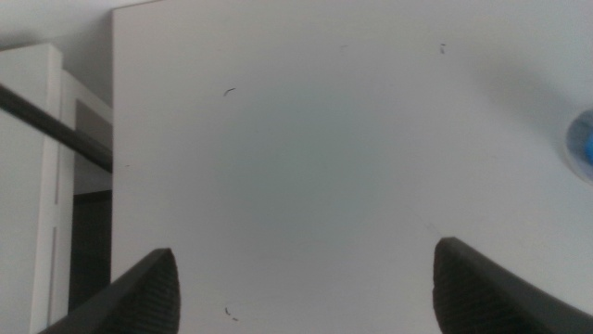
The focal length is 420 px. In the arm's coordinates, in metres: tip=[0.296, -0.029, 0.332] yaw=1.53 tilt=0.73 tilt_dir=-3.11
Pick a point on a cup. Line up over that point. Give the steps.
Cup: pixel (584, 147)
Spot straight below the gripper: (326, 313)
Offset right in the image ≈ 0.261 m
Offset up in the image ≈ 0.148 m
Image right, in the arm's axes = (cos(yaw), sin(yaw)) = (cos(1.53), sin(1.53)) = (0.041, 0.999)
Image up, in the arm's axes = (-sin(yaw), cos(yaw)) = (-0.999, 0.041)
Move = offset right × image right + offset up × image up = 0.261 × (0.041, 0.999) + 0.148 × (-0.999, 0.041) = (-0.137, 0.267) m
New position = tip + move = (0.296, -0.029) + (-0.137, 0.267) = (0.159, 0.238) m
Length of the move = √((-0.137)² + 0.267²) = 0.300 m
Lined up before the move (within 0.02 m)? 0.300 ≥ 0.02, so no
